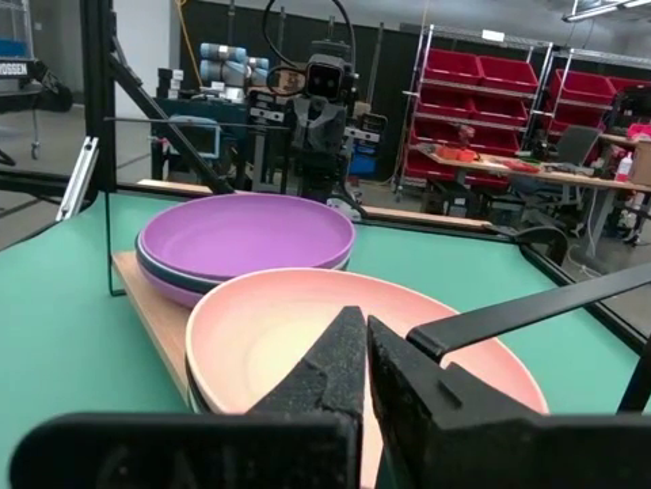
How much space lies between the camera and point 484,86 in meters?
4.052

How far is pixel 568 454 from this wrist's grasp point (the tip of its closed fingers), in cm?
7.4

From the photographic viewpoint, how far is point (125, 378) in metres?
0.334

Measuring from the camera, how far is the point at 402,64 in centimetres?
437.5

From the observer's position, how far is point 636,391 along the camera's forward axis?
0.805ft

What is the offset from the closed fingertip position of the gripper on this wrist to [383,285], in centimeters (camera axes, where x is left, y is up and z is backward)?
(-3.4, -1.2, -21.8)

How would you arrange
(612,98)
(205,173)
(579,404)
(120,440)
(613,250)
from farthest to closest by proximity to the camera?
(612,98)
(613,250)
(205,173)
(579,404)
(120,440)

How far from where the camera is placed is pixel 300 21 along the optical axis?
4.426 metres

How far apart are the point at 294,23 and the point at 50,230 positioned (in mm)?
4455

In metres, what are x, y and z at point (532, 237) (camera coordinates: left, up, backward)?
(-0.354, 0.013, -0.758)

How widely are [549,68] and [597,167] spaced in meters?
1.423

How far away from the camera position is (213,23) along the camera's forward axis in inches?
174.21

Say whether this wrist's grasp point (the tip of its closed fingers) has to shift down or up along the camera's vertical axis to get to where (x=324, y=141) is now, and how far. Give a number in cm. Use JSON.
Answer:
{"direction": "up", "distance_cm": 14.6}

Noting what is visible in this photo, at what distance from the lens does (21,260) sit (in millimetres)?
482

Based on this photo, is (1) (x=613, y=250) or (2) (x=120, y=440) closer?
(2) (x=120, y=440)

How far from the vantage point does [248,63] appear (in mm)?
2736

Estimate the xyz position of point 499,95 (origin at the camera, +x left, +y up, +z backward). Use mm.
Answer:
(-1609, 1372, -4078)

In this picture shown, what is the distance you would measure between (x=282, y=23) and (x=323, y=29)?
0.413 m

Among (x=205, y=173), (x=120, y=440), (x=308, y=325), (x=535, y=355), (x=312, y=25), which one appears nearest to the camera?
(x=120, y=440)

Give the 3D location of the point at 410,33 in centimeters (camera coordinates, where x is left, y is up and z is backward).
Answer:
(-82.6, 205.9, -429.4)

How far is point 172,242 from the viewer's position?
1.352ft

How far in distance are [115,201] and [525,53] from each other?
4.571 meters

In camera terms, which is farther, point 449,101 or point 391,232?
point 449,101

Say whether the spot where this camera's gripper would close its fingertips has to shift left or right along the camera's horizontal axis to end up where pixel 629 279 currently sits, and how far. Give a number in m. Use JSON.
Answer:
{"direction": "right", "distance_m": 0.108}

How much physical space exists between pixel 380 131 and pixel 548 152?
329.2 cm

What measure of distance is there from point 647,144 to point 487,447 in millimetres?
3654

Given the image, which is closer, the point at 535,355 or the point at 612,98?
the point at 535,355
